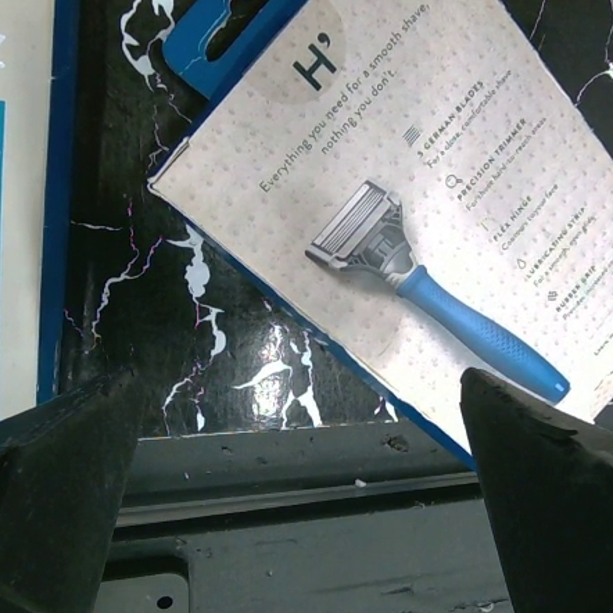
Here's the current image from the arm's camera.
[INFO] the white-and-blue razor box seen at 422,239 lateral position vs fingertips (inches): right: 1.4
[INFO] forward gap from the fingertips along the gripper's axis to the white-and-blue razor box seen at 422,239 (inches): 1.9
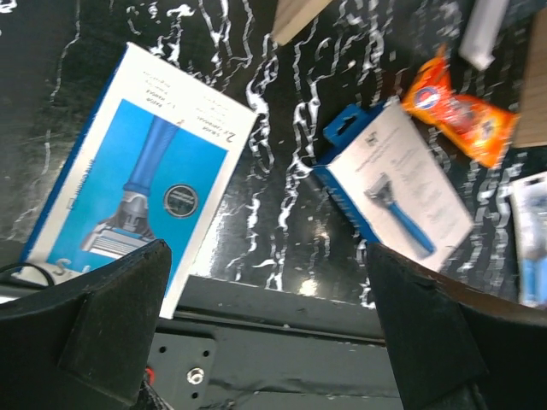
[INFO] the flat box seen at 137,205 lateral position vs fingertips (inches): left: 4.2
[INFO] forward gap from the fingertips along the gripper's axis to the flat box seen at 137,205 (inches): 3.4
